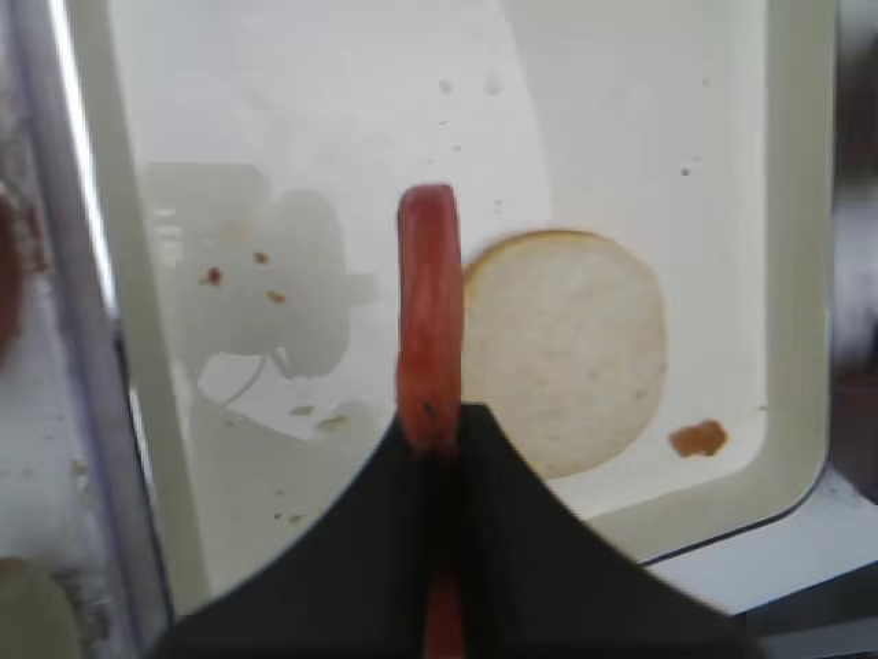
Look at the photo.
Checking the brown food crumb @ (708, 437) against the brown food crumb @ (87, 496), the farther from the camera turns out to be the brown food crumb @ (708, 437).
